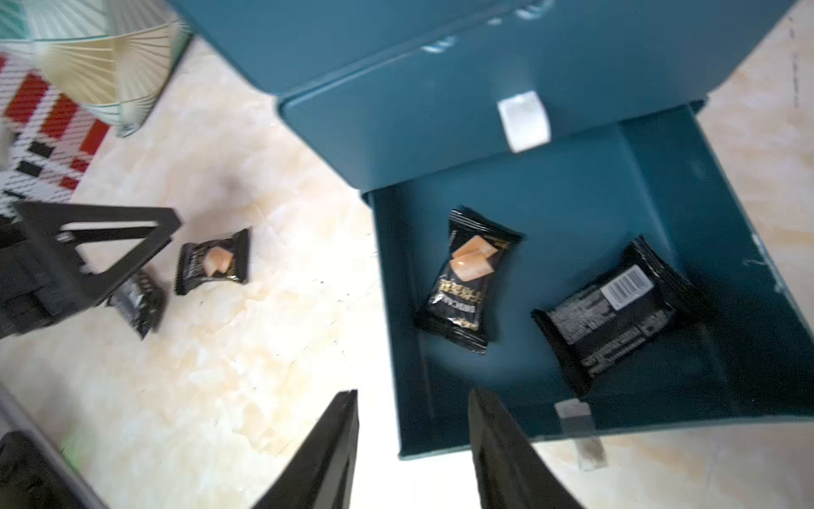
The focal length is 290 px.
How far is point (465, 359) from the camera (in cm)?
20.6
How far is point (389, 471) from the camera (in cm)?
20.5
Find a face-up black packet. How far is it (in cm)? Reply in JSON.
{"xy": [450, 313], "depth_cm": 20.0}
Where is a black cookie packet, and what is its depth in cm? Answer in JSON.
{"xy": [199, 269], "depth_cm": 28.5}
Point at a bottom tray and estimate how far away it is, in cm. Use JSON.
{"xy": [628, 179], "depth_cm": 20.1}
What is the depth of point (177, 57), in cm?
42.8
